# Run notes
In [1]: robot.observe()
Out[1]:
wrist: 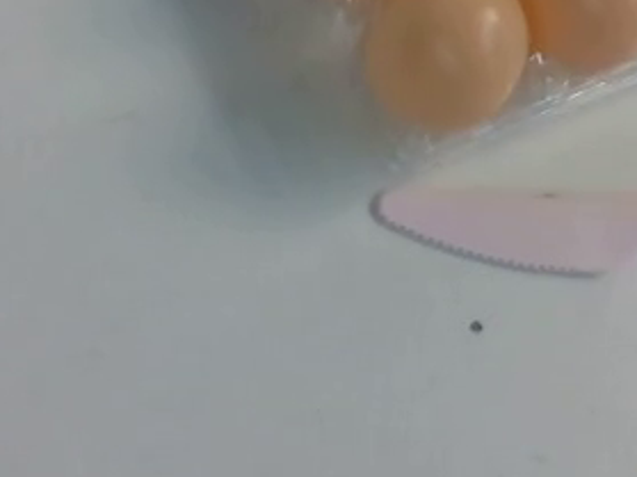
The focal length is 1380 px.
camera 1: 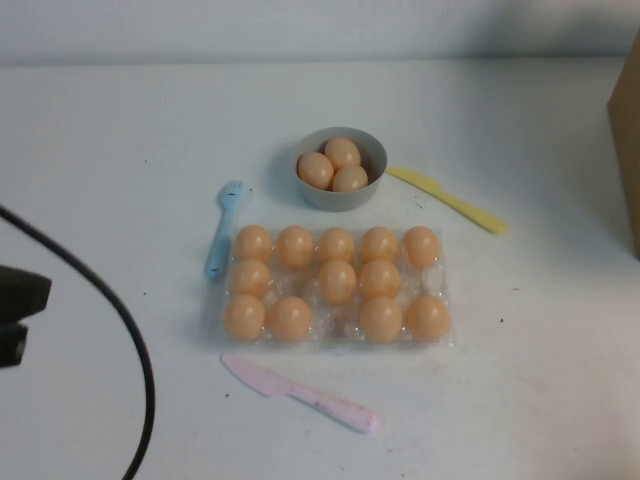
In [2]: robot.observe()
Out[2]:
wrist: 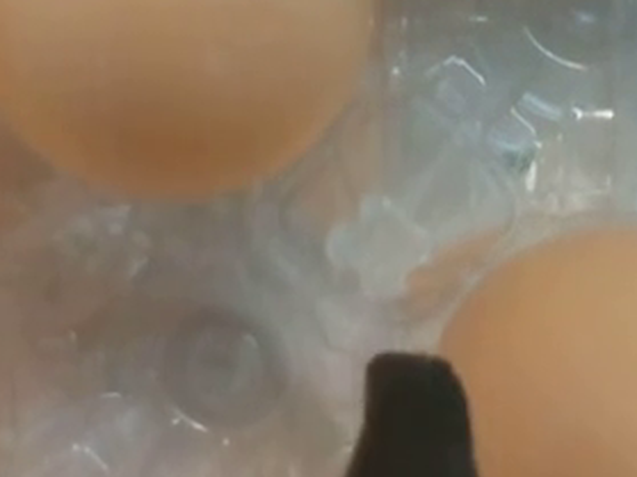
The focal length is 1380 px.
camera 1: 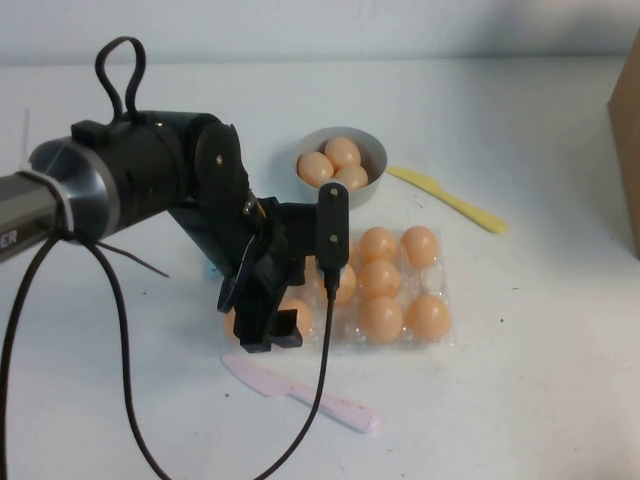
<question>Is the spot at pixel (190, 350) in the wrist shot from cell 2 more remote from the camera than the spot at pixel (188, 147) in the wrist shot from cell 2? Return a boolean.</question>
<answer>true</answer>
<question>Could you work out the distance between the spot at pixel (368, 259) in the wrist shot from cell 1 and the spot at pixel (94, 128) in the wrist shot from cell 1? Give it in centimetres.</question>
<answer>Around 9.0 cm, point to point.</answer>
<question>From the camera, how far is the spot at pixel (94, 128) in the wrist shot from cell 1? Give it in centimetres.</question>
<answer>Depth: 41.0 cm.</answer>
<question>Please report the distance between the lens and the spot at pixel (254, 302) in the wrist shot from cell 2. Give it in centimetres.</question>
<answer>I'd say 16.9 cm.</answer>
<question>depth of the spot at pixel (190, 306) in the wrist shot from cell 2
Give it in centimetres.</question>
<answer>It's about 16.9 cm away.</answer>
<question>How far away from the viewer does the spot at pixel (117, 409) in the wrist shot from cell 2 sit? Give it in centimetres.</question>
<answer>Approximately 17.1 cm.</answer>
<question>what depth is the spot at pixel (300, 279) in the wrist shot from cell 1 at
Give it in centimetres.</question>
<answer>Roughly 40.0 cm from the viewpoint.</answer>
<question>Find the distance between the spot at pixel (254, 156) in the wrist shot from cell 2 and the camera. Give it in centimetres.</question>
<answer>About 13.3 cm from the camera.</answer>
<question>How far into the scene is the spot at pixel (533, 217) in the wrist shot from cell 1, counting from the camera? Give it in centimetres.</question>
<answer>Around 40.5 cm.</answer>
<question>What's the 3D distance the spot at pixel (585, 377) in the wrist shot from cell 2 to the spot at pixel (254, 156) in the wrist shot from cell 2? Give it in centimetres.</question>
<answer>~3.7 cm</answer>
